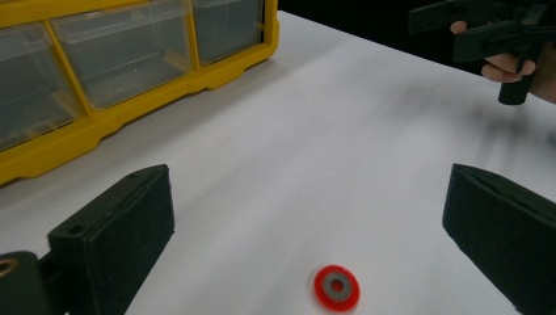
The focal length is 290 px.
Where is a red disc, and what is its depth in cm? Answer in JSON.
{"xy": [336, 285], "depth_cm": 18.2}
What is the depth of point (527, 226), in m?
0.064
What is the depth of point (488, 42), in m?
0.221
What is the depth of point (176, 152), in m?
0.263
